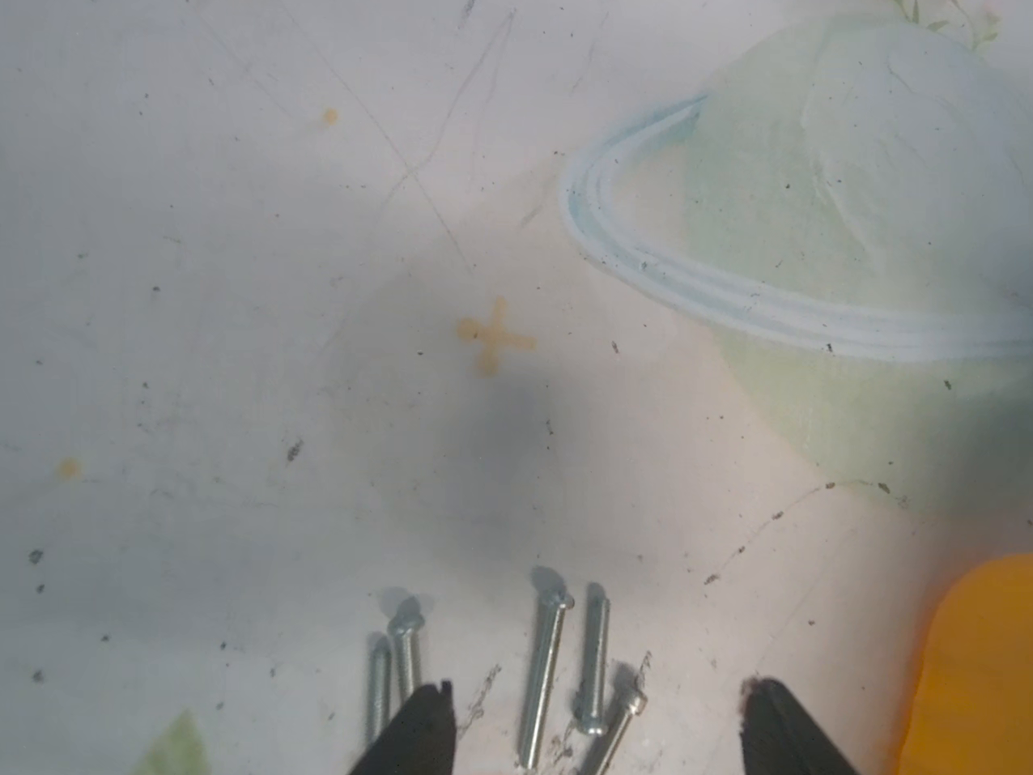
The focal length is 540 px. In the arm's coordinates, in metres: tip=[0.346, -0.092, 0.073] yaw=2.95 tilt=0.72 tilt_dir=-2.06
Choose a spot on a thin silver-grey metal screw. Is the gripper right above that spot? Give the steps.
Thin silver-grey metal screw: at (552, 601)
Going straight down, the gripper lands at: (542, 619)
Gap right in the image ≈ 0.002 m
Gap up in the image ≈ 0.004 m
Image right, in the arm's axes = (cos(yaw), sin(yaw)) = (cos(2.95), sin(2.95)) = (-0.982, 0.190)
Image up, in the arm's axes = (-sin(yaw), cos(yaw)) = (-0.190, -0.982)
Move = gap right · image right + gap up · image up = 0.002 · (-0.982, 0.190) + 0.004 · (-0.190, -0.982) = (-0.003, -0.004) m
Target = tip + move = (0.346, -0.092) + (-0.003, -0.004) = (0.343, -0.096) m
Distance to move = √((-0.003)² + (-0.004)²) = 0.005 m
Lined up (within 0.02 m)? 0.005 < 0.02, so yes
